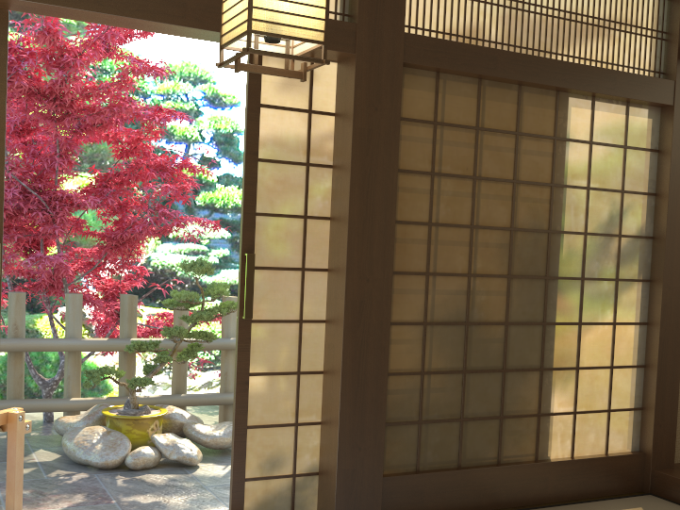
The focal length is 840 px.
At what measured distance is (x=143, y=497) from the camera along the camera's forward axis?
4.61m

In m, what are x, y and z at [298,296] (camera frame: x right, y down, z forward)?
(-0.20, 0.20, 3.99)

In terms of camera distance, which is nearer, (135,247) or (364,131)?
(364,131)

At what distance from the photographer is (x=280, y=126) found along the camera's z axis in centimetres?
393

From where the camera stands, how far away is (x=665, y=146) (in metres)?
4.84

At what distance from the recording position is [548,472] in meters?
4.53

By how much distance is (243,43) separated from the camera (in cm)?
232

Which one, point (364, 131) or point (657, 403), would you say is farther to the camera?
point (657, 403)

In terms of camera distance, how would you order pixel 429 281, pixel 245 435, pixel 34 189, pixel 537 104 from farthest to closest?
pixel 34 189, pixel 537 104, pixel 429 281, pixel 245 435

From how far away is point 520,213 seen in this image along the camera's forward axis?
445 cm

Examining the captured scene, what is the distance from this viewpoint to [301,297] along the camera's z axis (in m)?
3.99

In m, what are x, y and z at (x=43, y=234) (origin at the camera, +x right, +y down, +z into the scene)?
(-2.26, -0.16, 6.36)

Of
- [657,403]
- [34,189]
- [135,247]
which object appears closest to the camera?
[657,403]

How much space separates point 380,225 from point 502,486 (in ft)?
5.18

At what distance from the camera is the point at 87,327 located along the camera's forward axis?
9615mm

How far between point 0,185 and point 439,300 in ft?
6.97

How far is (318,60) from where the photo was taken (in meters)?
2.19

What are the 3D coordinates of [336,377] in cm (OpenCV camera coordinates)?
(-2, 58, 392)

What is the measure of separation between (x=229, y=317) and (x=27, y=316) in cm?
381

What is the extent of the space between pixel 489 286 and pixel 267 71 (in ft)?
7.98

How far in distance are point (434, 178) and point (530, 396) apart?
1.31m

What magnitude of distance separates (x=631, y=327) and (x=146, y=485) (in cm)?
296

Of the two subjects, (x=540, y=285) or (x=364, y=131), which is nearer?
(x=364, y=131)
